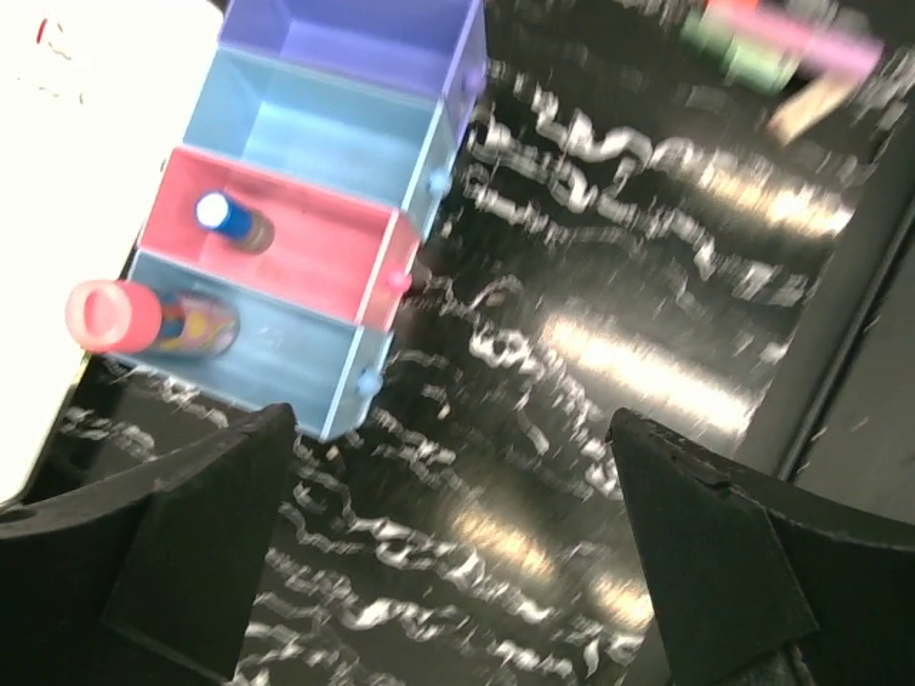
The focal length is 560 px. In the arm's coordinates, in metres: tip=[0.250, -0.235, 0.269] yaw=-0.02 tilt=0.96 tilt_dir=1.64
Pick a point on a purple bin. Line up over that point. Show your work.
Purple bin: at (415, 46)
Where the gripper would land: (501, 405)
Offset right in the picture ≈ -0.065 m
Offset up in the picture ≈ 0.274 m
Picture right, in the arm's axes = (cos(yaw), sin(yaw)) = (cos(-0.02), sin(-0.02)) = (1.000, -0.020)
Picture up, in the arm's axes = (-sin(yaw), cos(yaw)) = (0.020, 1.000)
Move = offset right × picture right + offset up × picture up = -0.065 × (1.000, -0.020) + 0.274 × (0.020, 1.000) = (-0.060, 0.275) m
New position = tip + move = (0.250, -0.235) + (-0.060, 0.275) = (0.190, 0.040) m
Distance to move = √((-0.060)² + 0.275²) = 0.281 m
Lined up before moving (within 0.02 m)? 0.281 ≥ 0.02, so no
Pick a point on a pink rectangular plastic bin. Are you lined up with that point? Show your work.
Pink rectangular plastic bin: at (338, 257)
Where the gripper would land: (501, 405)
Offset right in the picture ≈ -0.124 m
Offset up in the picture ≈ 0.111 m
Picture right, in the arm's axes = (cos(yaw), sin(yaw)) = (cos(-0.02), sin(-0.02)) = (1.000, -0.020)
Picture up, in the arm's axes = (-sin(yaw), cos(yaw)) = (0.020, 1.000)
Move = offset right × picture right + offset up × picture up = -0.124 × (1.000, -0.020) + 0.111 × (0.020, 1.000) = (-0.122, 0.113) m
New position = tip + move = (0.250, -0.235) + (-0.122, 0.113) = (0.128, -0.122) m
Distance to move = √((-0.122)² + 0.113²) = 0.166 m
Lined up (within 0.02 m)? 0.166 ≥ 0.02, so no
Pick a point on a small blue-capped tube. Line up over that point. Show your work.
Small blue-capped tube: at (220, 213)
Where the gripper would land: (501, 405)
Offset right in the picture ≈ -0.183 m
Offset up in the picture ≈ 0.126 m
Picture right, in the arm's axes = (cos(yaw), sin(yaw)) = (cos(-0.02), sin(-0.02)) = (1.000, -0.020)
Picture up, in the arm's axes = (-sin(yaw), cos(yaw)) = (0.020, 1.000)
Move = offset right × picture right + offset up × picture up = -0.183 × (1.000, -0.020) + 0.126 × (0.020, 1.000) = (-0.180, 0.130) m
New position = tip + move = (0.250, -0.235) + (-0.180, 0.130) = (0.070, -0.105) m
Distance to move = √((-0.180)² + 0.130²) = 0.222 m
Lined up before moving (within 0.02 m)? 0.222 ≥ 0.02, so no
